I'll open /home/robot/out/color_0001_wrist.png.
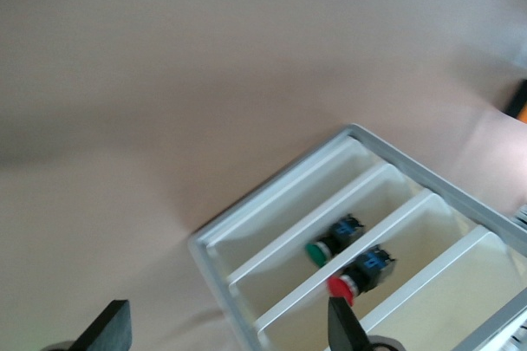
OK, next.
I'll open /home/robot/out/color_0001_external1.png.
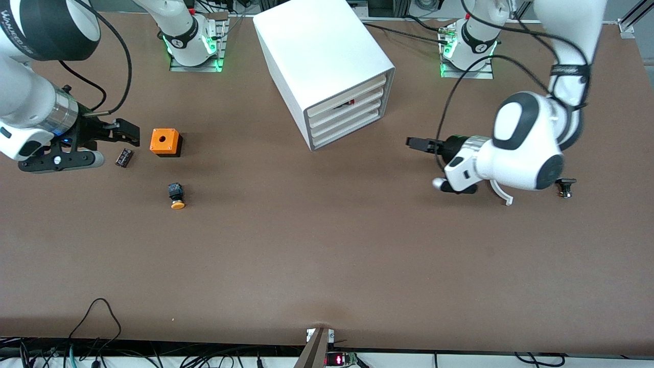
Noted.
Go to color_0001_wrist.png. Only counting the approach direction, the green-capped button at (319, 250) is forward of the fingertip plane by 26 centimeters.
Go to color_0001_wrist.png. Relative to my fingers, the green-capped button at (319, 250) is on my right.
